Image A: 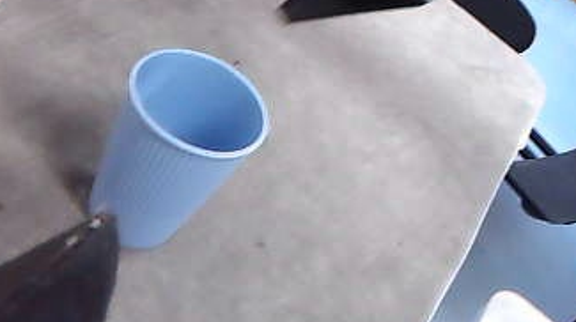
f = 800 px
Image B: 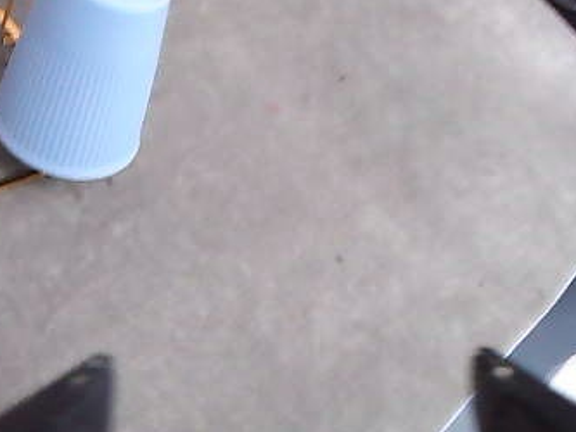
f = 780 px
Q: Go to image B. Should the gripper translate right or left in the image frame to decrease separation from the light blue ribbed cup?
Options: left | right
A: left
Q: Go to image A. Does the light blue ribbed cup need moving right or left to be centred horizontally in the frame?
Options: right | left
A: right
